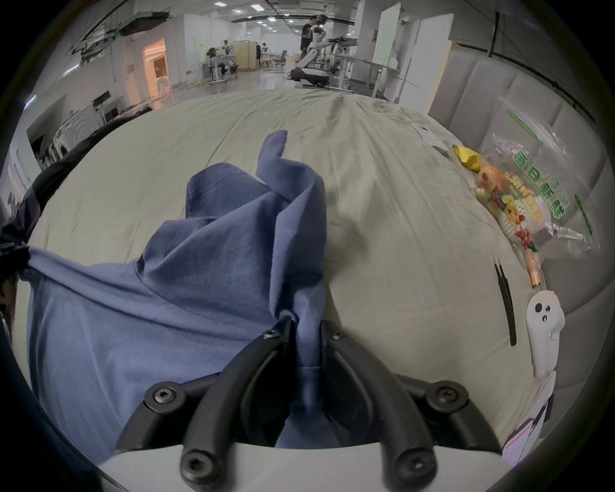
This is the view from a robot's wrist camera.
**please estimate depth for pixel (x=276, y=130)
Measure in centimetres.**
24.8 centimetres.

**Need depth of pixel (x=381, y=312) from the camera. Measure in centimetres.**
11.8 centimetres.

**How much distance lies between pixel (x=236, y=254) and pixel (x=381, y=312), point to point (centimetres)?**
10.6 centimetres.

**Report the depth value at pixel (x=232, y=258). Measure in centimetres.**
10.8 centimetres.

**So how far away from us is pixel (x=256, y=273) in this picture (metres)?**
0.107 metres.

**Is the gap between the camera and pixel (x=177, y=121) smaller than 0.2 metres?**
No.

